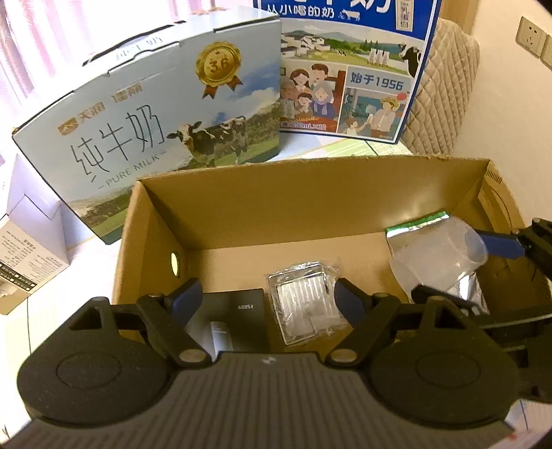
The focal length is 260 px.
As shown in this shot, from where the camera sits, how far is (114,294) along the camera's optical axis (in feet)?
0.432

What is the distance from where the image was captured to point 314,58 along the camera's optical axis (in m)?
0.278

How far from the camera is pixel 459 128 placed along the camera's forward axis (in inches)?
24.38

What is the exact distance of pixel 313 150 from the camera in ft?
1.214

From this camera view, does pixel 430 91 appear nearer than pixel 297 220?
No

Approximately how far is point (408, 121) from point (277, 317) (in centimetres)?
48.5

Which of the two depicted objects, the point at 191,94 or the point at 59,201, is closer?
the point at 191,94

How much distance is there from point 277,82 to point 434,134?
1.856 feet

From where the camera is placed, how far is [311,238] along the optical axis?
0.942ft

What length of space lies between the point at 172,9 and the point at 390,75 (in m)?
0.982

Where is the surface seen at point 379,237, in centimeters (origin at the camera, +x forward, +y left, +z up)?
(28.8, -13.2, -2.1)

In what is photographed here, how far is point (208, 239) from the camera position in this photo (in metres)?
0.266

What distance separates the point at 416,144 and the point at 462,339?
66.1cm

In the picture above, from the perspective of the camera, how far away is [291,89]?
0.323 metres

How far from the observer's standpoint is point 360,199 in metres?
0.228

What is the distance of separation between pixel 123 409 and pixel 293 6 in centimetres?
34.5

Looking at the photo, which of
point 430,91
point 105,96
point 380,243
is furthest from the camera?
point 430,91

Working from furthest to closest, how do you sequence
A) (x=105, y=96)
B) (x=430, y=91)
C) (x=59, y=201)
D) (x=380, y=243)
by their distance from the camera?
(x=430, y=91) > (x=59, y=201) > (x=380, y=243) > (x=105, y=96)

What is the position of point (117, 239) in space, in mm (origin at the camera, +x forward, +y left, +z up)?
(296, 199, -26)

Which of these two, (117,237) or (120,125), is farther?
(117,237)

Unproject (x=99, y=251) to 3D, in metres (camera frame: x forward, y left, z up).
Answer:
(0.289, 0.228, -0.043)

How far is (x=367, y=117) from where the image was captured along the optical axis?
343 millimetres

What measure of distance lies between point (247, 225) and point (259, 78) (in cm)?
15.6
